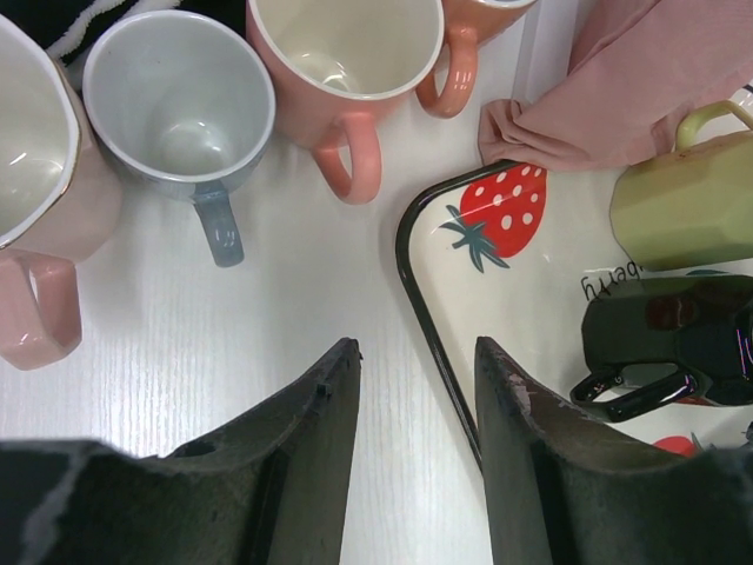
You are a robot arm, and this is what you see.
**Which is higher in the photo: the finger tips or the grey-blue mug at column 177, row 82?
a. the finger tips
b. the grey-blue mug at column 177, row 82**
b

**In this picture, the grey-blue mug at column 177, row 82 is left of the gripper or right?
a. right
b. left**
b

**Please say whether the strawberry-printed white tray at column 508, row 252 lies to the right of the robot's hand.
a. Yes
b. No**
a

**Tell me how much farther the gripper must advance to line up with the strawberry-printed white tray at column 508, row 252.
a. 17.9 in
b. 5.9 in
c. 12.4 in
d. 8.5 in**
b

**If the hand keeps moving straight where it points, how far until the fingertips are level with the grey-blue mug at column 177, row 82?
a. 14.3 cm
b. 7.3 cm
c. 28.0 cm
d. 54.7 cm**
a

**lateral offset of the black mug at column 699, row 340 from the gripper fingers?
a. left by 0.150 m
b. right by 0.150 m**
b

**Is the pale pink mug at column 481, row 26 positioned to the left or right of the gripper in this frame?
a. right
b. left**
a

